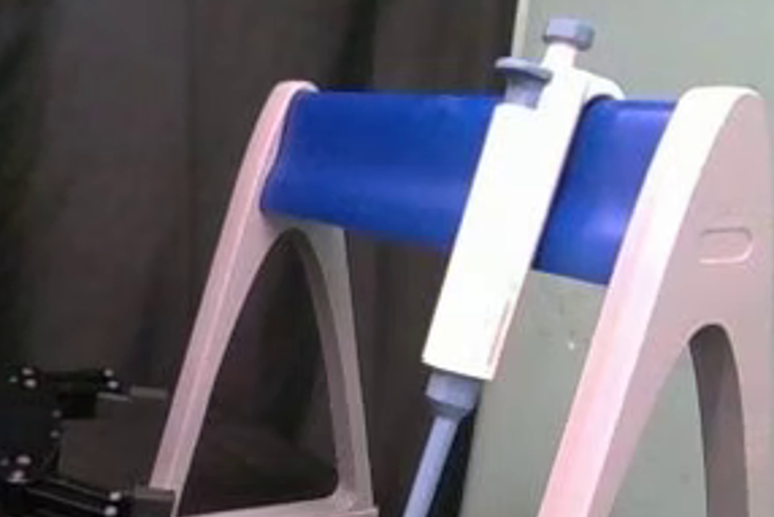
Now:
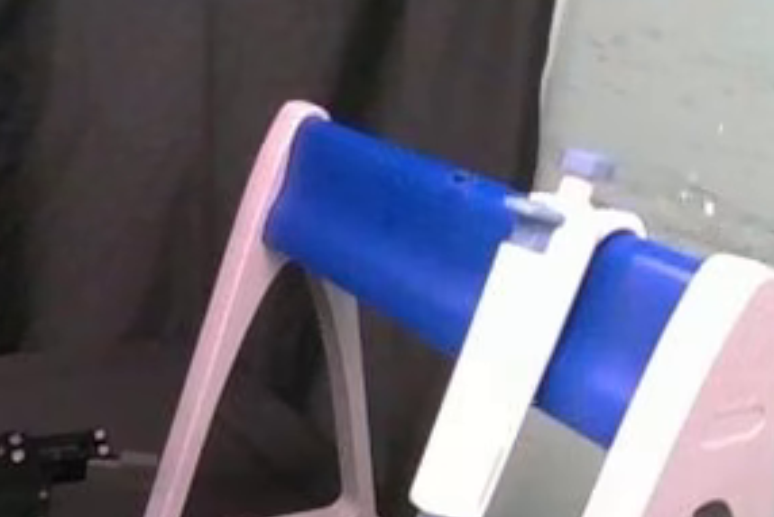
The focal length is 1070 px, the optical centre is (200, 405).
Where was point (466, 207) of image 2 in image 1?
[455, 118]
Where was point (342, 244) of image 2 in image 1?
[338, 189]
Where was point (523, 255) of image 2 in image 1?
[517, 113]
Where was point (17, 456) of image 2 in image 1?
[29, 383]
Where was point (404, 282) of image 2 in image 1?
[399, 201]
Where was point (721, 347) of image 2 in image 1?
[706, 157]
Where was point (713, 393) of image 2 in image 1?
[702, 205]
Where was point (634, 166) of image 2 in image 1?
hidden
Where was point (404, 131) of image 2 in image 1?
hidden
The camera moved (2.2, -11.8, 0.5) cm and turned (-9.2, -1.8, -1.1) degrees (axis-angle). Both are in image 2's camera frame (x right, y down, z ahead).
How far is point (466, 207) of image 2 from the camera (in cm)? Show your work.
Match in image 1: (455, 118)
Lens distortion: small
Without the rotation = (455, 118) rotated by (9.2, 1.8, 1.1) degrees = (515, -74)
Parallax in y = -74 − 207 = -281 px
Pixels from centre = -74 − 405 = -479 px
Depth = (focal length × move down − pixels from centre × move ahead) / parallax = (1070 × (-11.8) − (-479) × 0.5) / (-281) = (-12626 − (-239.5)) / (-281) = -12386.5 / (-281) = 44.1 cm
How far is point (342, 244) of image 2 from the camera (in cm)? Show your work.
Match in image 1: (338, 189)
Lens distortion: small
Without the rotation = (338, 189) rotated by (9.2, 1.8, 1.1) degrees = (386, 4)
Parallax in y = 4 − 244 = -240 px
Pixels from centre = 4 − 405 = -401 px
Depth = (focal length × move down − pixels from centre × move ahead) / parallax = (1070 × (-11.8) − (-401) × 0.5) / (-240) = (-12626 − (-200.5)) / (-240) = -12425.5 / (-240) = 51.8 cm
